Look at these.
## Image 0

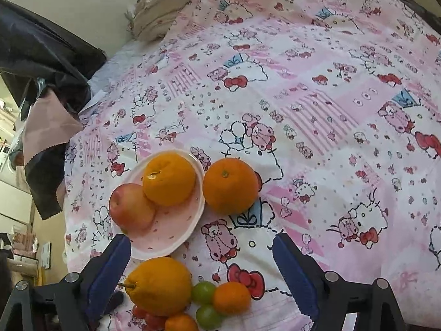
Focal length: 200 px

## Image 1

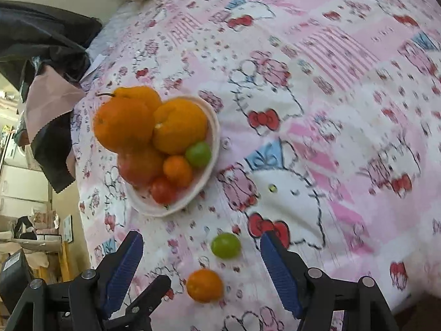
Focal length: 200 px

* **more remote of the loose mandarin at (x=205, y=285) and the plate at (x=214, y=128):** The plate
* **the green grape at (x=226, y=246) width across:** 0.035 m
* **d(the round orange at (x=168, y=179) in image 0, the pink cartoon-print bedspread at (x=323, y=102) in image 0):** 0.265 m
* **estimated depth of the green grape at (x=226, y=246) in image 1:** 0.217 m
